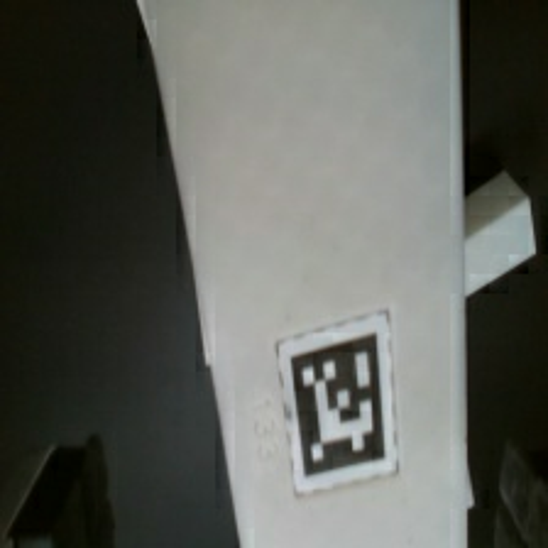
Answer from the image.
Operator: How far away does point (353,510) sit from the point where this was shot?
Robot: 0.098 m.
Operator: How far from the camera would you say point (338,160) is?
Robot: 0.079 m.
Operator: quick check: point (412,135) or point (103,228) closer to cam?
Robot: Point (412,135).
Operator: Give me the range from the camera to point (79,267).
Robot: 0.252 m.
